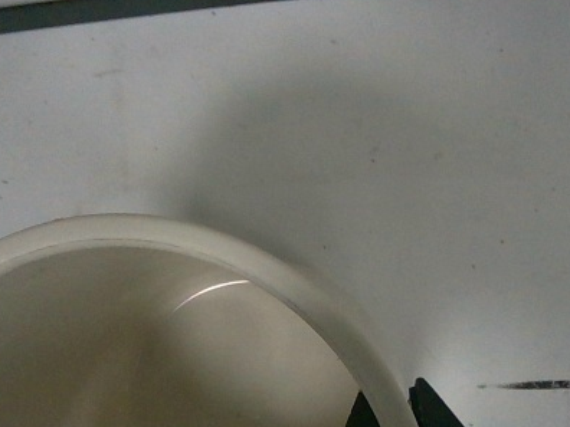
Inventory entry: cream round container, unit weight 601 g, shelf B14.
please estimate depth for the point at [64, 242]
A rough figure will do.
approximately 83 millimetres
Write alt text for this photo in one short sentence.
Close-up of a cream round container on a speckled light grey surface, with dark gripper tips at its rim.
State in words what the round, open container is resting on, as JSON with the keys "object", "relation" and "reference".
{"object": "cream round container", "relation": "on", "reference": "light grey surface"}
Pick the nearer of the point at [364, 28] and the point at [435, 420].
the point at [435, 420]
Find the depth of the cup at [107, 413]. A rough figure will do.
approximately 151 millimetres
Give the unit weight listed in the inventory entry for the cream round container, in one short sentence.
The listed unit weight is 601 g.
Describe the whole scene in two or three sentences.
A cream-coloured round container with a thick, smooth rim fills the lower left of the view, and its inside has a curved bright reflection. It is against a light grey surface dotted with small specks, with a soft shadow beside it. Dark pointed tips, probably the gripper's, show at the bottom edge, and there is a black streak on the surface at the lower right.
